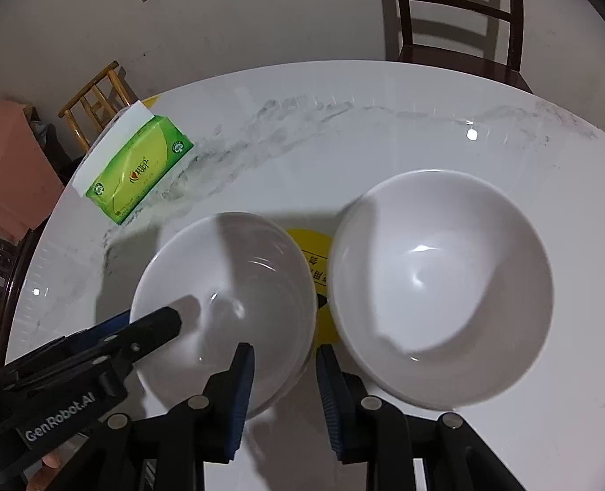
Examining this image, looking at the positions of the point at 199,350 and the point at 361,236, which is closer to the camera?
the point at 361,236

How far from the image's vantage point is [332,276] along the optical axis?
0.383ft

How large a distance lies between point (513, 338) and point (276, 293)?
0.138 meters

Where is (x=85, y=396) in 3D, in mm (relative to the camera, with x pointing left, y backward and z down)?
(74, -60, 49)

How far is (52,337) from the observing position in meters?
0.245

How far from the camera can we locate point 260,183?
0.240m

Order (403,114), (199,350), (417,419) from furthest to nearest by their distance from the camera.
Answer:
1. (403,114)
2. (199,350)
3. (417,419)

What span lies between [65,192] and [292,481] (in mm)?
665

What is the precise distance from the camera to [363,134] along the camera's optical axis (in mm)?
236

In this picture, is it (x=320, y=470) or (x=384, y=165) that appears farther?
(x=384, y=165)

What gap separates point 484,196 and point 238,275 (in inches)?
6.01

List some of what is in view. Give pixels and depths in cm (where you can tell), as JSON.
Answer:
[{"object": "yellow sticker", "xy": [315, 274]}, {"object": "green tissue pack", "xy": [138, 172], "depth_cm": 25.9}]

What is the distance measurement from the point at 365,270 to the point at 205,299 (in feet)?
0.343

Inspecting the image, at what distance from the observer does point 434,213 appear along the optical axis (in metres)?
0.142

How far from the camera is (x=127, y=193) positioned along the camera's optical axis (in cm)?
26.2

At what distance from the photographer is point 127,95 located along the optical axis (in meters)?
0.912

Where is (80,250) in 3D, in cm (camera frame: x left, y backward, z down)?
(31.6, -29.6, -0.4)

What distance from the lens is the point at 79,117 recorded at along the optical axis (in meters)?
1.093
